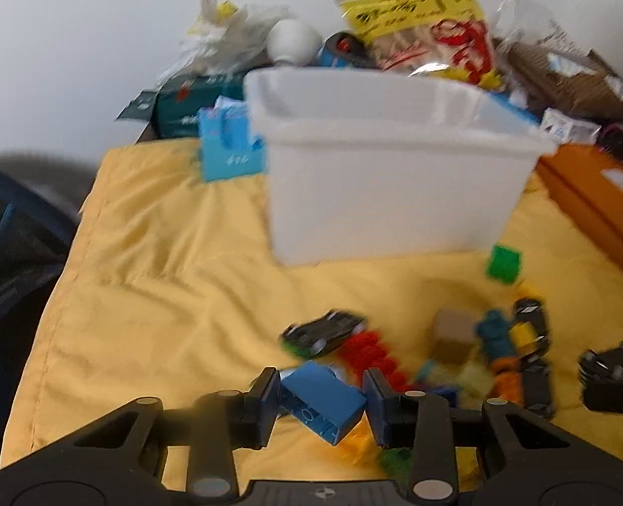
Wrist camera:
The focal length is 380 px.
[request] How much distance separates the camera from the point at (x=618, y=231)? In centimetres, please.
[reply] 37.0 cm.
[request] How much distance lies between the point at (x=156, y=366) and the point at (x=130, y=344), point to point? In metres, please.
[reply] 0.029 m.
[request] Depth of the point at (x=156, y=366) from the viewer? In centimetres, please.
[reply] 23.8 cm.
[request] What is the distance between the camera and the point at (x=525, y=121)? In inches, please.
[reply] 12.7 in.
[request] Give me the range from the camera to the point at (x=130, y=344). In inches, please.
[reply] 9.8 in.
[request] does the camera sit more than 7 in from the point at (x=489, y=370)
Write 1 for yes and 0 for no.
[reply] 1
